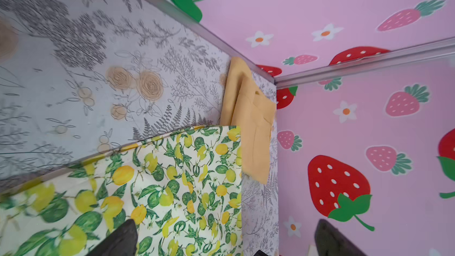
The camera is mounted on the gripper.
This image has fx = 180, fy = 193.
Question: How far do I shift left or right to line up with the lemon-print skirt?
1: left: 8.9 cm 2: right: 8.9 cm
Answer: 1

Question: how far forward along the approach axis is the lemon-print skirt relative to the finger tips
1: 26.1 cm 2: 13.8 cm
Answer: 2

